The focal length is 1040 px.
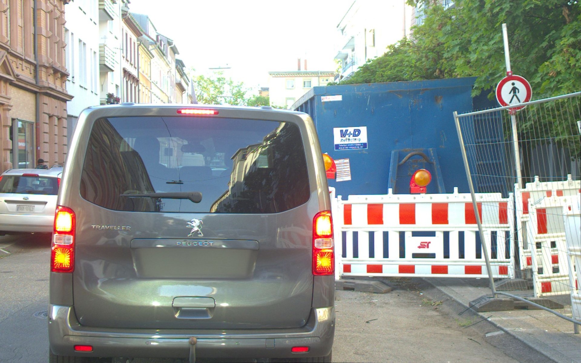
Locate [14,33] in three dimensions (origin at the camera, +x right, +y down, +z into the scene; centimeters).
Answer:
(-805, -421, 3042)

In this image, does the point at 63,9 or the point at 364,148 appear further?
the point at 63,9

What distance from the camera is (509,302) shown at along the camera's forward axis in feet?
33.4

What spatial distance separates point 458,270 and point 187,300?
635cm

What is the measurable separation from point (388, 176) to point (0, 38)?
58.0 ft

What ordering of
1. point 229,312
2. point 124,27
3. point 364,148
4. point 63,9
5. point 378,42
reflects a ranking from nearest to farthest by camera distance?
1. point 229,312
2. point 364,148
3. point 63,9
4. point 124,27
5. point 378,42

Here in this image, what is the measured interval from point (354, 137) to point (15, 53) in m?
18.2

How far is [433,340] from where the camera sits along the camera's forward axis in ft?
30.2

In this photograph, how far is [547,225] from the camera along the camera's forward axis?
405 inches

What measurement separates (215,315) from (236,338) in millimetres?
192

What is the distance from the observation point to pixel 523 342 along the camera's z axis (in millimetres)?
8683

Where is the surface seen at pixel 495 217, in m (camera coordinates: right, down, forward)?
(2.38, 0.46, 11.95)

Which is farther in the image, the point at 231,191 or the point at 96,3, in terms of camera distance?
the point at 96,3

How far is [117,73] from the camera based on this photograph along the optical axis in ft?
184

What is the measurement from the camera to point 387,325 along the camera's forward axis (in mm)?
9973

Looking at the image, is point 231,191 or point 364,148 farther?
point 364,148

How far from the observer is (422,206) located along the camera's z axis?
12.3 meters

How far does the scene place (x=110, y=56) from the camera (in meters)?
51.9

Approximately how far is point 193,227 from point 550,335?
13.4 ft

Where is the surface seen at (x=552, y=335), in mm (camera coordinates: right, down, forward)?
(2231, 1323, 8757)

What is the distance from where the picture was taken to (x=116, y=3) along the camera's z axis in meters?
52.9

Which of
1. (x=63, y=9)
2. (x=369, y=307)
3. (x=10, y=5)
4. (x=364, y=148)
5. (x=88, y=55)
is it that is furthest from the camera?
(x=88, y=55)

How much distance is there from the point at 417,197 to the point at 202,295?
792 centimetres
